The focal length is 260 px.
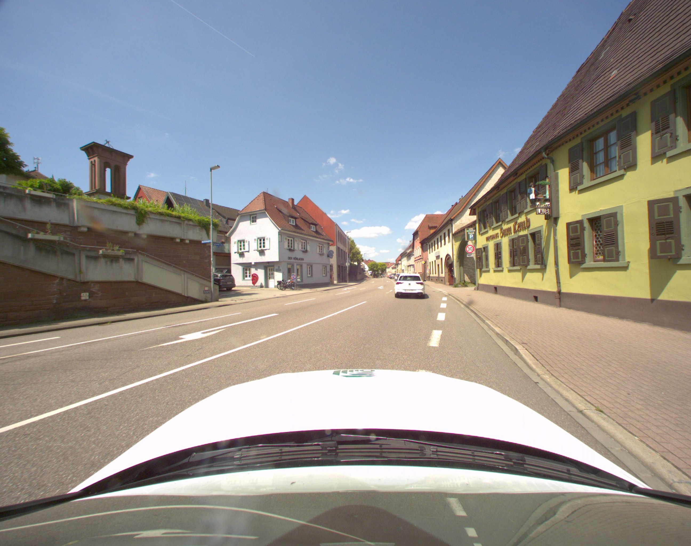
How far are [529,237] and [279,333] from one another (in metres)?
11.1

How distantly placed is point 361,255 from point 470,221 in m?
50.6

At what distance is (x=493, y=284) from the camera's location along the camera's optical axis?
50.9ft

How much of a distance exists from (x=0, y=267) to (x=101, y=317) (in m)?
3.20

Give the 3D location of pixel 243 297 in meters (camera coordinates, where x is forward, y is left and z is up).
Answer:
(18.37, 7.60, -1.86)

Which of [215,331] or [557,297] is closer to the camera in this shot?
[215,331]

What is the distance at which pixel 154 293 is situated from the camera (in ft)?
42.8

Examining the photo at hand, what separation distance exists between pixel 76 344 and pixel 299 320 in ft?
17.8

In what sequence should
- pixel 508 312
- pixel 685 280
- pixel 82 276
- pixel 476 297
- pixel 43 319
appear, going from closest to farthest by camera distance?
pixel 685 280 < pixel 508 312 < pixel 43 319 < pixel 82 276 < pixel 476 297

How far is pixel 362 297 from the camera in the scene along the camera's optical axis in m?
15.8

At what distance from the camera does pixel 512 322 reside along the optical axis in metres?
7.21

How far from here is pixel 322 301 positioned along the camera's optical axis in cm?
1450

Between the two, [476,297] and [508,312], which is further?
[476,297]

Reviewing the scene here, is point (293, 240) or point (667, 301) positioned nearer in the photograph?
point (667, 301)

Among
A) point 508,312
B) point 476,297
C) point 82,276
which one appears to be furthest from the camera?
point 476,297

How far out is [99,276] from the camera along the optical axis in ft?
36.1

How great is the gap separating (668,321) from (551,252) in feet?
13.2

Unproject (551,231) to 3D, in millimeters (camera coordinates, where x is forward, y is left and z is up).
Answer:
(9651, -7503, 1476)

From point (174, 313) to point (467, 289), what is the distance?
18.7 m

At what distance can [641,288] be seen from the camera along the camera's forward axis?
673 centimetres

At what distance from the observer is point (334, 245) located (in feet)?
137

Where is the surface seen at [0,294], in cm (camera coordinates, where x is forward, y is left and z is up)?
(873, 1180, -76)

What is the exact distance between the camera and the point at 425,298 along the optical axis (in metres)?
15.1
